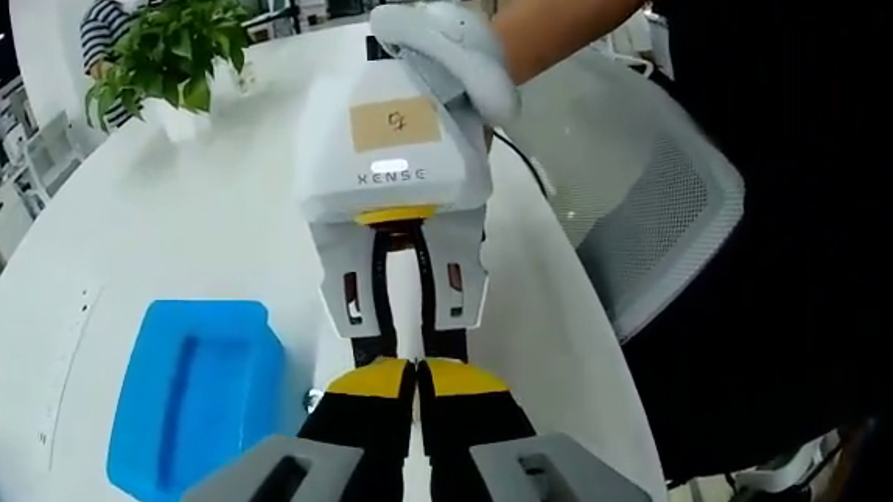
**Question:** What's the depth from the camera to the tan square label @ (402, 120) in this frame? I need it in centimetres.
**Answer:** 9.3

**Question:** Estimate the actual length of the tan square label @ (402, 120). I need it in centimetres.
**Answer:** 2.4

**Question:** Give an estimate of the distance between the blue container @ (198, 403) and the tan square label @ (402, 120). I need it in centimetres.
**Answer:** 26.6

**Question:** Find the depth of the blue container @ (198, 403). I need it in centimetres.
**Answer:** 18.7

